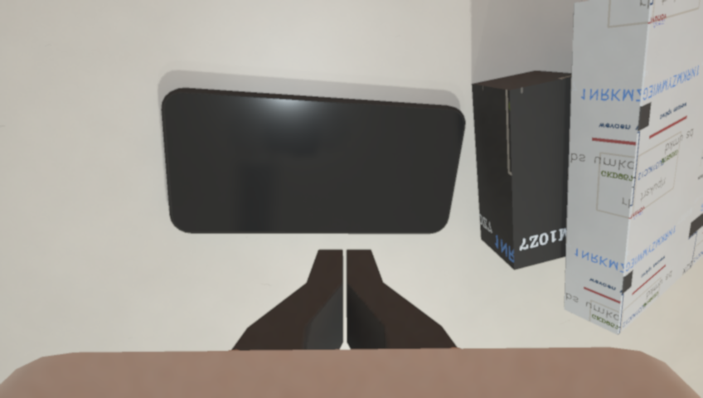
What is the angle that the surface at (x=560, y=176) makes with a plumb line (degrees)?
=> 90°
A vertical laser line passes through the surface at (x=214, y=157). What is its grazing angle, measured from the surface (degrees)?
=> 90°
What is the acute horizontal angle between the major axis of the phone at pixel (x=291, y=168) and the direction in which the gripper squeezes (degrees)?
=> 5°
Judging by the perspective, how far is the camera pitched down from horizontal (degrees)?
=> 67°
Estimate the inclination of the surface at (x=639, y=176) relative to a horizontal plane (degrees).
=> 22°
